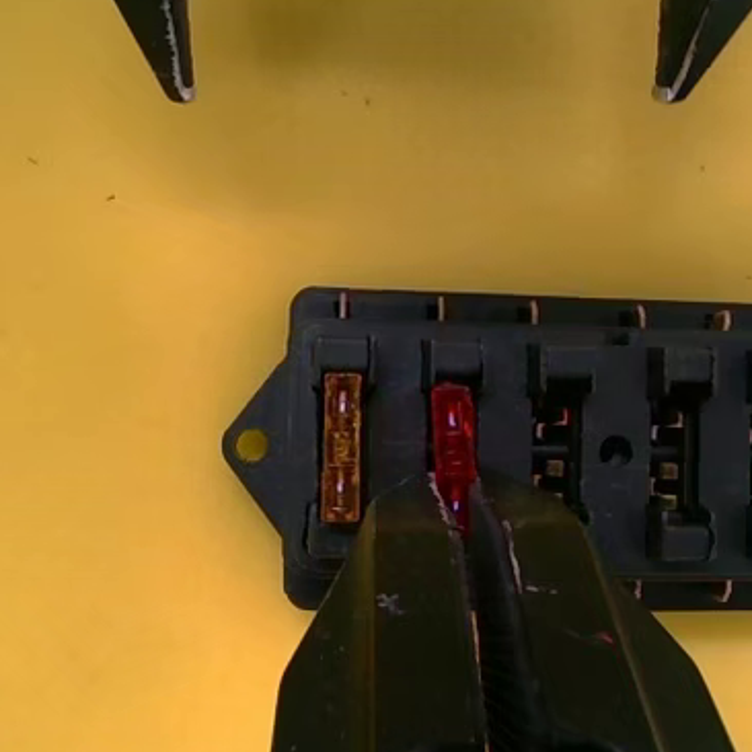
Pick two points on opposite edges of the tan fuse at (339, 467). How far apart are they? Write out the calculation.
Actual size ≈ 1.9 cm
Opposite edges: (339, 525), (341, 373)
Apparent size = √((341 − 339)² + (525 − 373)²) = 152 px
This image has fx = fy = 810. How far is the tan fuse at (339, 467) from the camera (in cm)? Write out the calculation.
Depth = focal length × actual size ÷ apparent size = 810 × 1.9 ÷ 152 = 10.1 cm
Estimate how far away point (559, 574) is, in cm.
7.2
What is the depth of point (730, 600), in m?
0.124
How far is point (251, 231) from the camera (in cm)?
12.9
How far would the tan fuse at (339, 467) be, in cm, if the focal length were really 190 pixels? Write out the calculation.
Depth = focal length × actual size ÷ apparent size = 190 × 1.9 ÷ 152 = 2.4 cm
